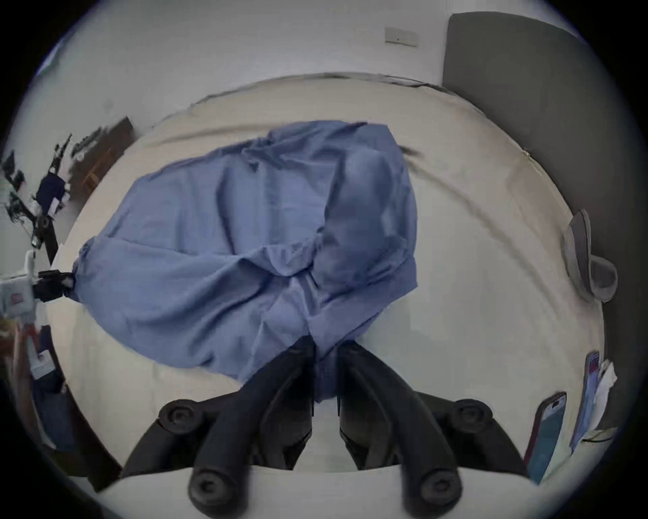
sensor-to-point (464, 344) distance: 12.4 centimeters
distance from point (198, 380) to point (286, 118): 46.4 centimeters
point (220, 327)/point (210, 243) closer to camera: point (220, 327)
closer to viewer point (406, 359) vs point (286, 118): point (406, 359)
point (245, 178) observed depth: 23.2 centimeters
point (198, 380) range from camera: 13.0 centimeters
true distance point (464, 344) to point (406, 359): 5.6 centimeters
